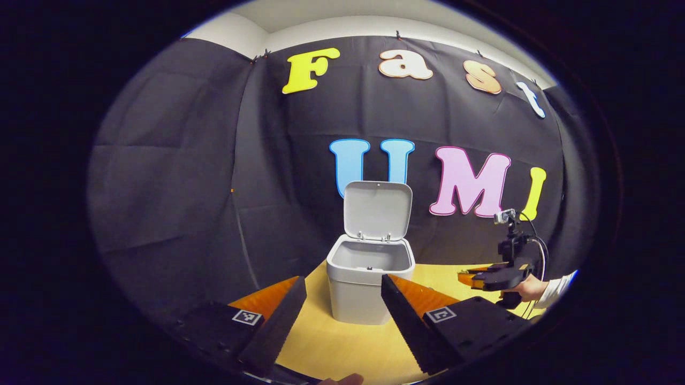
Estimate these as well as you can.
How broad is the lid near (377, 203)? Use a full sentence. The lid near (377, 203) measures 20.4 cm across.
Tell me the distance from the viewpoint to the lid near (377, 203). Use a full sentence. Measured from the camera, the lid near (377, 203) is 49.7 cm away.
